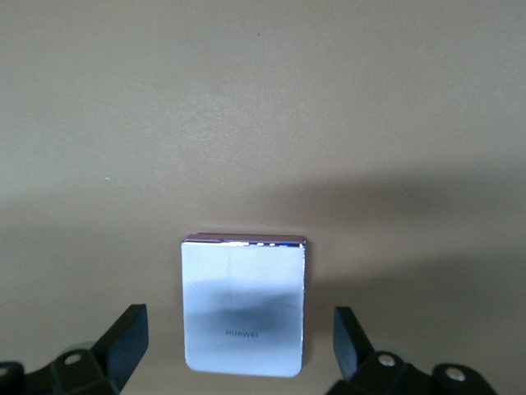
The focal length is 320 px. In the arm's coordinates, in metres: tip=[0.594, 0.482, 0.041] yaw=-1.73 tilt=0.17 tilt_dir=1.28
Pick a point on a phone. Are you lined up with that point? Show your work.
Phone: pixel (243, 304)
Spot straight below the gripper: (253, 296)
Offset right in the picture ≈ -0.006 m
Offset up in the picture ≈ -0.005 m
Picture right, in the arm's axes = (cos(yaw), sin(yaw)) = (cos(-1.73), sin(-1.73)) = (-0.159, -0.987)
Picture up, in the arm's axes = (-sin(yaw), cos(yaw)) = (0.987, -0.159)
Move = offset right × picture right + offset up × picture up = -0.006 × (-0.159, -0.987) + (-0.005) × (0.987, -0.159) = (-0.004, 0.007) m
Goal = tip + move = (0.594, 0.482) + (-0.004, 0.007) = (0.590, 0.489) m
Length of the move = √((-0.004)² + 0.007²) = 0.008 m
Lined up (within 0.02 m)? 0.008 < 0.02, so yes
